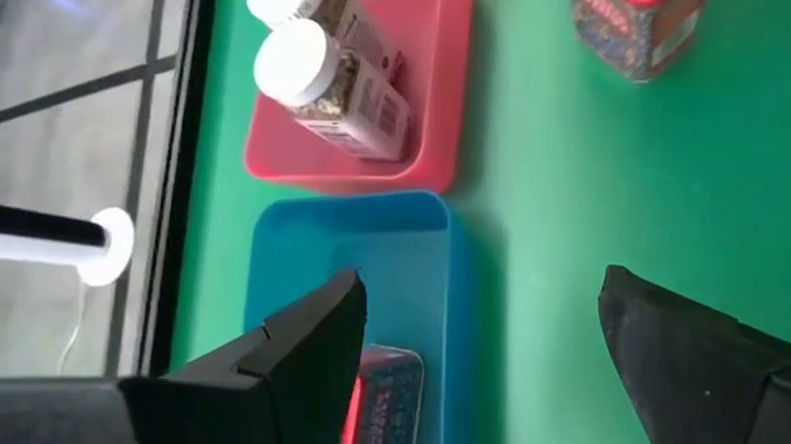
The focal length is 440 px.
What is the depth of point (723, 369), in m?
0.065
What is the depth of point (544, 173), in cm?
28.7
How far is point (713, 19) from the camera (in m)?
0.271
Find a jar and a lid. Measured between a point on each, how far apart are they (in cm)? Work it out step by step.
Jar: at (637, 3), depth ≈ 20.4 cm
Lid: at (297, 53), depth ≈ 23.1 cm
Gap across the image ≈ 16.7 cm
Depth gap = 23.1 − 20.4 = 2.7 cm
Straight-line distance = √(gap across the image² + depth gap²) = √(16.7² + 2.7²) = 16.9 cm
